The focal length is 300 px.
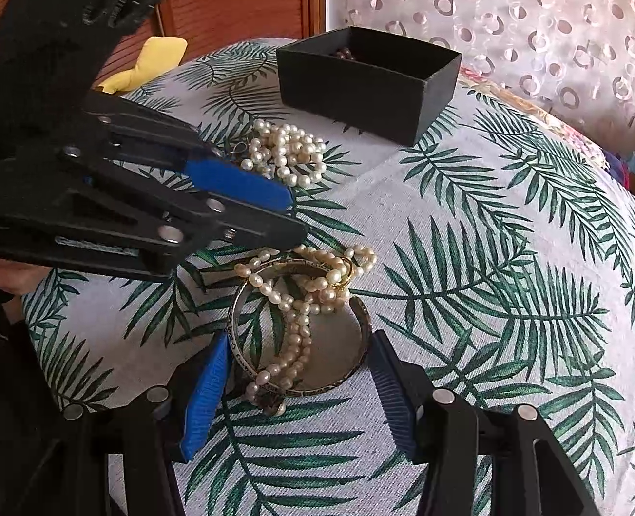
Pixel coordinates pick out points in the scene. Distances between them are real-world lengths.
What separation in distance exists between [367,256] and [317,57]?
0.158m

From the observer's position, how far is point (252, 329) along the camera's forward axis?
13.3 centimetres

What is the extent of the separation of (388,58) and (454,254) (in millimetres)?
235

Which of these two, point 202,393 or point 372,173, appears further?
point 372,173

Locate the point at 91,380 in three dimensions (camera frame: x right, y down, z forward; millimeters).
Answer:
(-114, 63, 112)

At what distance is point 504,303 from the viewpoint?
0.137m

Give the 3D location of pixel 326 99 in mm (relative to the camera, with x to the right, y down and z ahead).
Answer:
(9, -128, 218)

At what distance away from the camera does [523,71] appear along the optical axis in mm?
1295

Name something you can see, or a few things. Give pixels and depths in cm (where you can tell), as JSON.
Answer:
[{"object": "metal bangle", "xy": [353, 363]}, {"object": "pearl strand", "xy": [297, 324]}, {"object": "palm-leaf tablecloth", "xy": [472, 236], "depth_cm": 16.3}, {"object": "black box", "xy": [365, 75], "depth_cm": 18.2}]

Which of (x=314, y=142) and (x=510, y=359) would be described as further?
(x=314, y=142)

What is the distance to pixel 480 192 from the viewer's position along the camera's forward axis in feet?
0.605

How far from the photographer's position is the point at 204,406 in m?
0.080

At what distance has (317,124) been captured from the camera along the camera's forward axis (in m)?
0.228

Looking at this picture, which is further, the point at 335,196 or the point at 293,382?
the point at 335,196

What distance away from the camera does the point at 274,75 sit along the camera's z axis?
29.9 cm

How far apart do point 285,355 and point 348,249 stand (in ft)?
0.206

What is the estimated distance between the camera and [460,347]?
126 millimetres

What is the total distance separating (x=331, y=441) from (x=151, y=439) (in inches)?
2.93
